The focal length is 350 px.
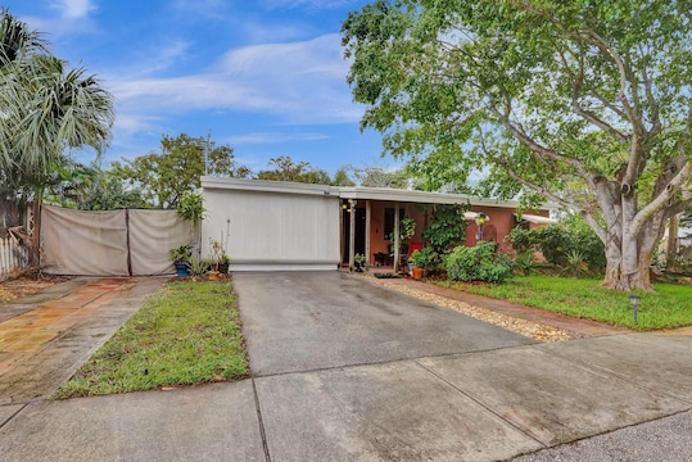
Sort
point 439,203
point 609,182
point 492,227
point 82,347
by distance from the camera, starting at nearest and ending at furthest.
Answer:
point 82,347
point 609,182
point 439,203
point 492,227

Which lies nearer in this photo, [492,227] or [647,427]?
[647,427]

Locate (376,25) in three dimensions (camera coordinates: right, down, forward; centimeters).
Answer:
(75, -505, 888)

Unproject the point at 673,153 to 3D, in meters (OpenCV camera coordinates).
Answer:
(6.02, -1.42, 6.68)

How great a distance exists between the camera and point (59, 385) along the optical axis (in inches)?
104

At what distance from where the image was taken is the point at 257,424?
2230 millimetres

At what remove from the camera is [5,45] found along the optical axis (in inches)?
244

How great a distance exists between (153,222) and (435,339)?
25.5 feet

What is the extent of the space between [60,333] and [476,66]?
887 cm

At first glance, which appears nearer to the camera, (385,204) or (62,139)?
(62,139)

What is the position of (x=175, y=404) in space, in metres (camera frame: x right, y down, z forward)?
(-1.22, 1.24, 2.45)

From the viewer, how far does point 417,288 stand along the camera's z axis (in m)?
8.19

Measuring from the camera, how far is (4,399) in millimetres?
2422

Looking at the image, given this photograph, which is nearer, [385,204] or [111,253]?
[111,253]

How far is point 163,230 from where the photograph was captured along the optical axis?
898cm

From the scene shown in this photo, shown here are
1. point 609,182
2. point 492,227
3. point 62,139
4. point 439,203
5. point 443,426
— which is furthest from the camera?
point 492,227

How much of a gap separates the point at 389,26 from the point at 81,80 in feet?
22.2

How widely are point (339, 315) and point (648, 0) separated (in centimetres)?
720

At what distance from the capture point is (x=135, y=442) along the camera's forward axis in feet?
6.55

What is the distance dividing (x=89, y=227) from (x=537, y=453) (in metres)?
9.89

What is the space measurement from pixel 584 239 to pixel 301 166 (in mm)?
16109

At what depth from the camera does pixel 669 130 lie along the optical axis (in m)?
7.33

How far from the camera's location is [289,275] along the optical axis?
937 cm
